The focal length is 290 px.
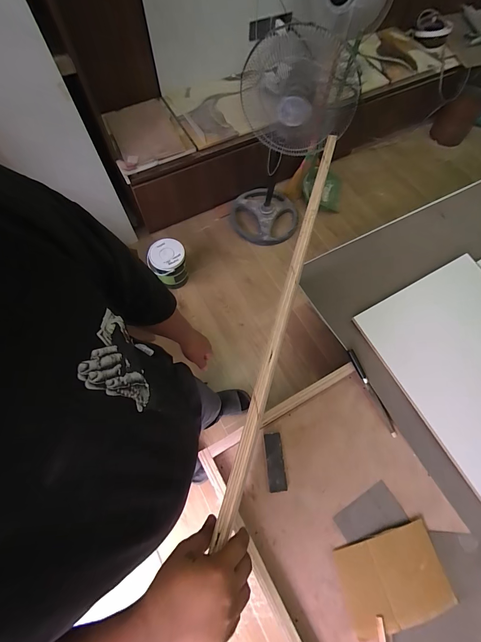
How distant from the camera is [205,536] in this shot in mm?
367

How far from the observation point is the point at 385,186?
1.840 meters

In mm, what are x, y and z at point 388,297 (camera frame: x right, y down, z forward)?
(556, -87, 1105)

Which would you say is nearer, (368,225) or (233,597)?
(233,597)

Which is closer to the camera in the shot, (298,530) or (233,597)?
(233,597)

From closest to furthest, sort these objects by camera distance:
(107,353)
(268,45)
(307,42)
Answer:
(107,353), (307,42), (268,45)

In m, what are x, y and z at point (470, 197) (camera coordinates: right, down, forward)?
(1.071, -0.575, 1.365)

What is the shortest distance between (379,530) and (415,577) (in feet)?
0.425

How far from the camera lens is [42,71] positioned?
96.0 cm

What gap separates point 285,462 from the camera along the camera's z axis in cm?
94.2

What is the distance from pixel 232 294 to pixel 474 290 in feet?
3.376

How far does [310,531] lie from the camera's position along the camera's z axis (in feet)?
2.871

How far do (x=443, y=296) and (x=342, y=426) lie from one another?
62.6cm

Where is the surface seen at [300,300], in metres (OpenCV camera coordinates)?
(0.309, -0.107, 1.505)

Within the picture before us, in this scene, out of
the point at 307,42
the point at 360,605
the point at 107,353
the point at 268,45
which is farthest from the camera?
the point at 268,45

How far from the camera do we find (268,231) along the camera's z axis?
1668mm

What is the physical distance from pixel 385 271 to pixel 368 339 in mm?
300

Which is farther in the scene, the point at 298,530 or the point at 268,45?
the point at 268,45

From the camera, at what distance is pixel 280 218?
1683 millimetres

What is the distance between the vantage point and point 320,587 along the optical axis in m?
0.825

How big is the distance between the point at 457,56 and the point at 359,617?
8.953 feet

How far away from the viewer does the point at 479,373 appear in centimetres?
106.2

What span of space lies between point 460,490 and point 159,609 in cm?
103.5
